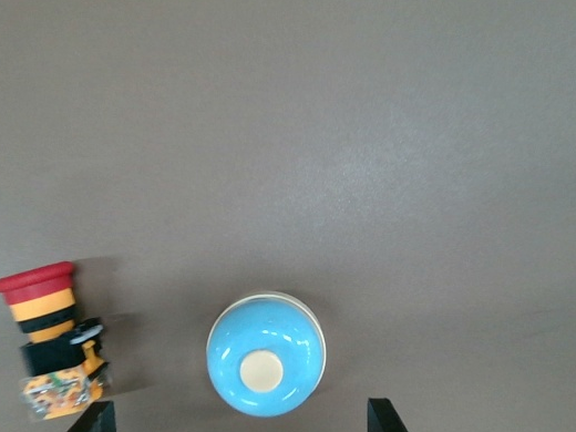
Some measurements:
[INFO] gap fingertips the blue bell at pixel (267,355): 39 millimeters
